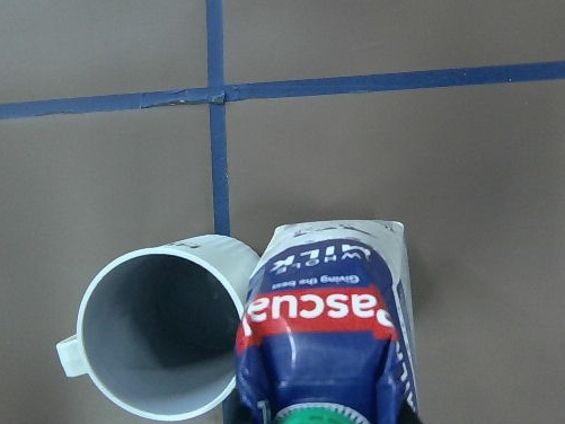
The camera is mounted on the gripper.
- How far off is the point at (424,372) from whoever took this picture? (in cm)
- 31.4 centimeters
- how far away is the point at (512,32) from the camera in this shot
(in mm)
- 298 millimeters
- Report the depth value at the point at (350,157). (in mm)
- 314 millimeters
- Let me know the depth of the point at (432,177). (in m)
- 0.308 meters
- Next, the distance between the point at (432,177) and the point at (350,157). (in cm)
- 4.9 centimeters
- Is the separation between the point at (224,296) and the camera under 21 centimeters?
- no
